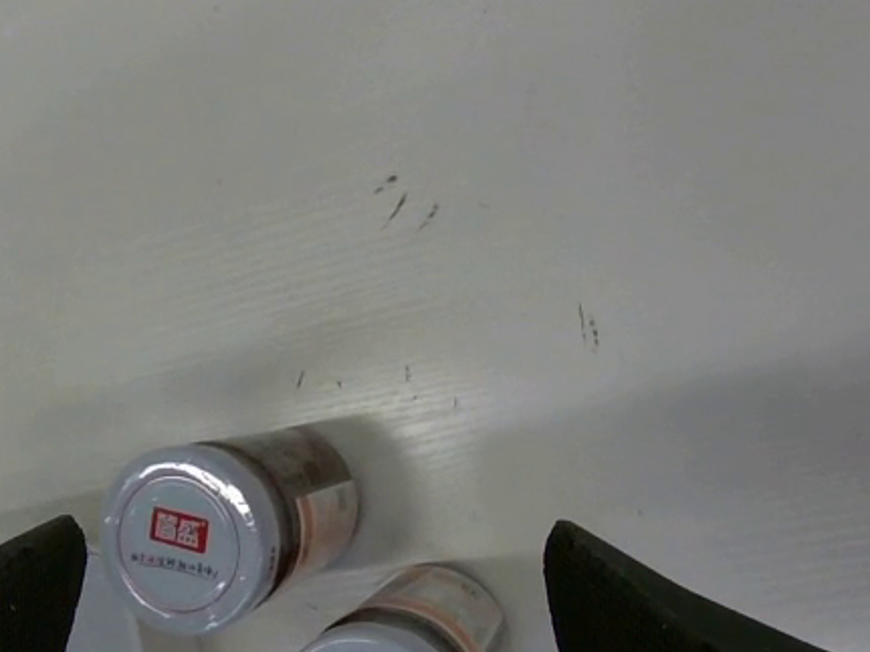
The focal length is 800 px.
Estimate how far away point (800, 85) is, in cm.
26.7
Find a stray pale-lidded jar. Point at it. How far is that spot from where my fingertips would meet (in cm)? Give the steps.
Where the fingertips would meet: at (311, 536), depth: about 14.9 cm
Stray pale-lidded jar: at (210, 525), depth: about 24.7 cm
Ahead = object depth - fingertip depth = 24.7 - 14.9 = 9.8 cm
Right of the fingertips: about -3.5 cm
Down from the fingertips: about 0.9 cm
Total distance = sqrt(ahead^2 + right^2 + down^2) = sqrt(9.8^2 + (-3.5)^2 + 0.9^2) = 10.4 cm
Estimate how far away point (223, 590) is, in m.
0.247
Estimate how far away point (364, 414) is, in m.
0.327
